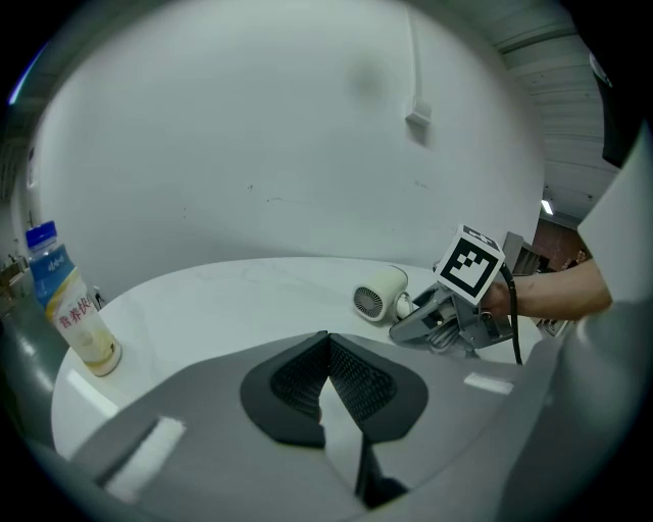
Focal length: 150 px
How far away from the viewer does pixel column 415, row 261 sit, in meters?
About 0.641 meters
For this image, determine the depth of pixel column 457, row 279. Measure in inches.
About 5.8 inches
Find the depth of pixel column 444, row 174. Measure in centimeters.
About 51.9 centimeters
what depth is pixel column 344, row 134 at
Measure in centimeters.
About 41.5 centimeters
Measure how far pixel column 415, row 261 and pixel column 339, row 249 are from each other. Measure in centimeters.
About 37.2 centimeters
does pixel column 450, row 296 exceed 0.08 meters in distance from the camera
Yes
